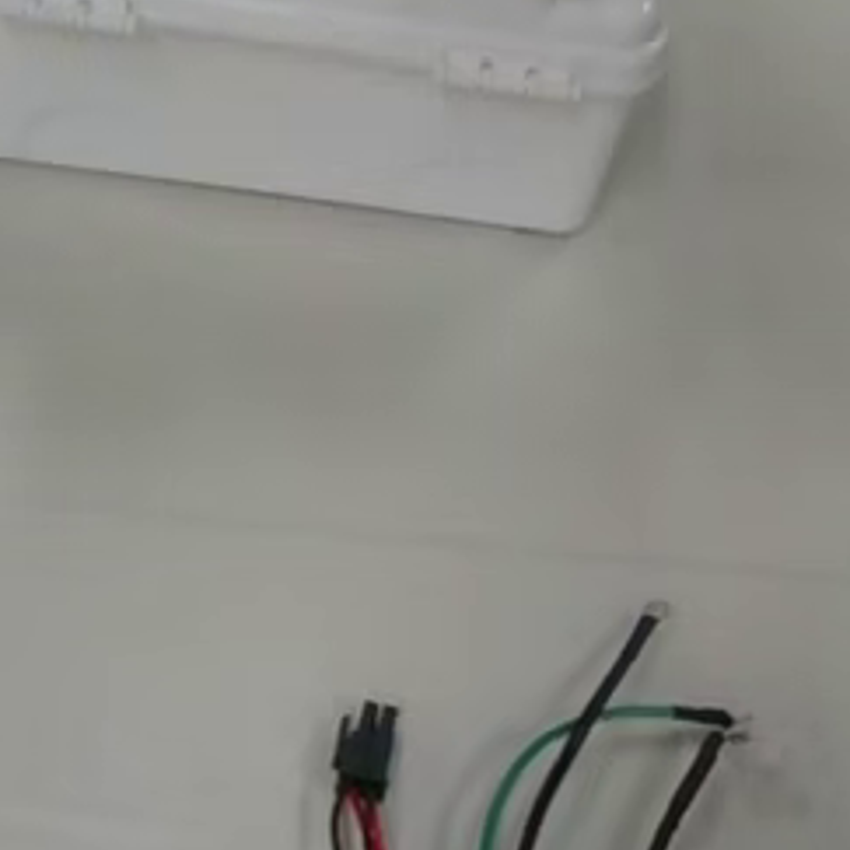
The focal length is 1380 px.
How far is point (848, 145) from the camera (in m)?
0.62
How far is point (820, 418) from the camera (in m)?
0.52
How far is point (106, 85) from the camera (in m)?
0.46
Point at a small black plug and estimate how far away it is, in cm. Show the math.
Location: (365, 753)
Endpoints: (356, 793), (374, 704)
Apparent size = √((374 − 356)² + (793 − 704)²) = 91 px
Physical size ≈ 2.5 cm
Distance from the camera = focal length × physical size / apparent size = 1380 × 2.5 / 91 = 37.9 cm
